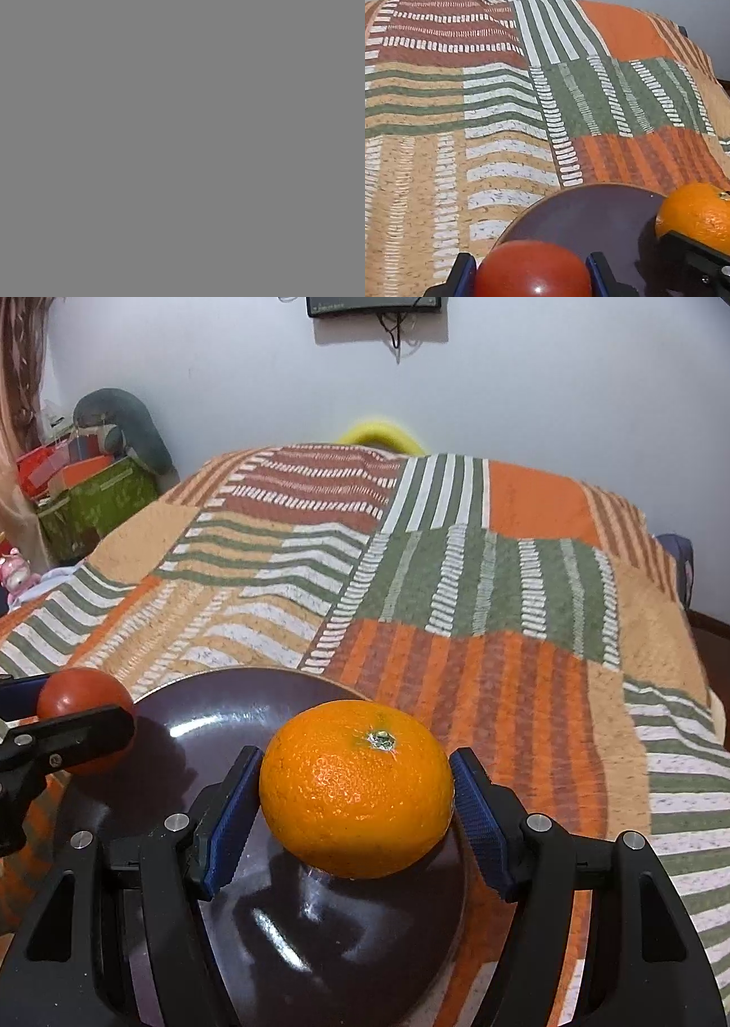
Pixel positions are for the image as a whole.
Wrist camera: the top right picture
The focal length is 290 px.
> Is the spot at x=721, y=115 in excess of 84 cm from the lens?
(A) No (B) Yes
A
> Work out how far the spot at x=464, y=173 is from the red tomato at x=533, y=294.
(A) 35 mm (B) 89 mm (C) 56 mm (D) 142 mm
D
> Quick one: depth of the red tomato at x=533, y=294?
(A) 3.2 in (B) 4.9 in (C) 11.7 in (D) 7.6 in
A
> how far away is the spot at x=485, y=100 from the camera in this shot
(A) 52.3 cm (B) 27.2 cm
B
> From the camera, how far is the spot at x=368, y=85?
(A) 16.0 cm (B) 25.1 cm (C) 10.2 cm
B
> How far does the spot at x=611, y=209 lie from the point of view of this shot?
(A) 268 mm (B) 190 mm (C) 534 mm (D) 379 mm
B
